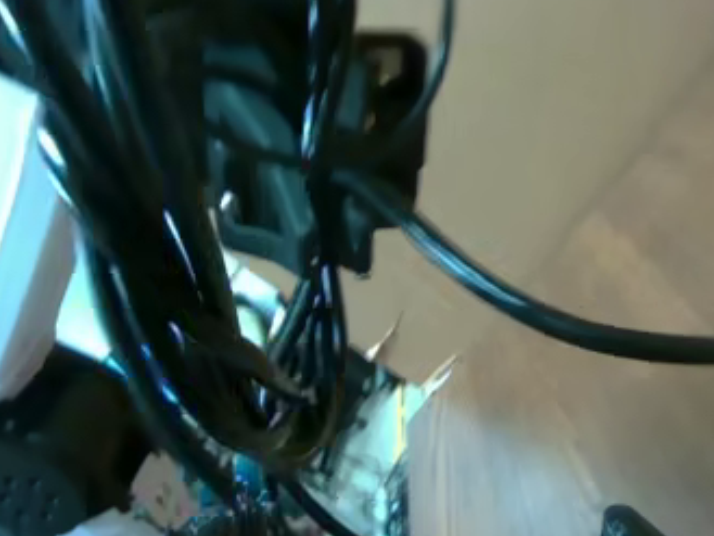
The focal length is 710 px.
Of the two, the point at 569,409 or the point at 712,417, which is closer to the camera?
the point at 712,417

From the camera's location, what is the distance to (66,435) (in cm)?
39.7

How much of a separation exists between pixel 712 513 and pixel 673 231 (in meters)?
0.349

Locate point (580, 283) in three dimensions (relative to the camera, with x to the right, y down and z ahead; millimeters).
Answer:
(276, 19, 846)

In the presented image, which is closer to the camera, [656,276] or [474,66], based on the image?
[656,276]

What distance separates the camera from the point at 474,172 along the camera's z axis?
954 mm

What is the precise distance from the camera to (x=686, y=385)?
1.841ft

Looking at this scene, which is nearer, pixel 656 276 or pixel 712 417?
pixel 712 417

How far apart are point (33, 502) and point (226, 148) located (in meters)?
0.277

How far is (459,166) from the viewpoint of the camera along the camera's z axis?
0.952 meters

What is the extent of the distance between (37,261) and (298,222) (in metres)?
0.218

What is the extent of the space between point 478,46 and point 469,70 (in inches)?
1.23

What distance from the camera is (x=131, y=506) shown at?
1.373ft

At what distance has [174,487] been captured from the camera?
17.66 inches

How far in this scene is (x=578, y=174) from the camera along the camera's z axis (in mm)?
945

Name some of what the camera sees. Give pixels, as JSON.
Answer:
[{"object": "cables", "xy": [183, 261]}]

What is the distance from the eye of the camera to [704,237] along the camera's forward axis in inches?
26.24

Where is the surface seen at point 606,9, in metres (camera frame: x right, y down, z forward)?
(0.315, -0.326, 0.862)
